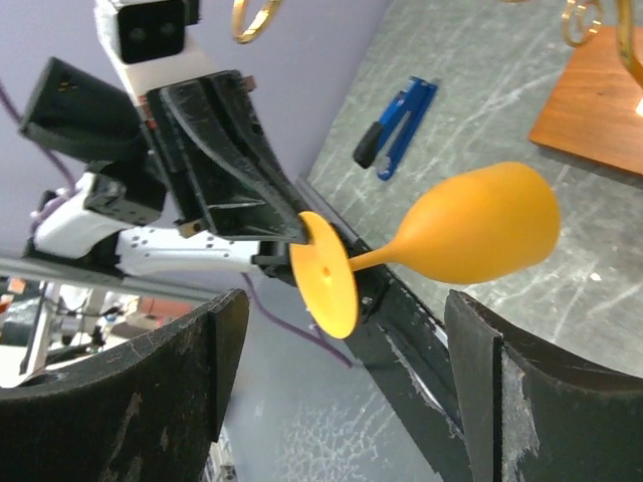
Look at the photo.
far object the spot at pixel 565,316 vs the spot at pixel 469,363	the spot at pixel 565,316
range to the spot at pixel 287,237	0.265 metres
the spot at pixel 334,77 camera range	0.810 metres
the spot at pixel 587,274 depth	0.359 metres
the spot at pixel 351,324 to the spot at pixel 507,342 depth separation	0.142 metres
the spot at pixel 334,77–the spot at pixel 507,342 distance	0.794 metres
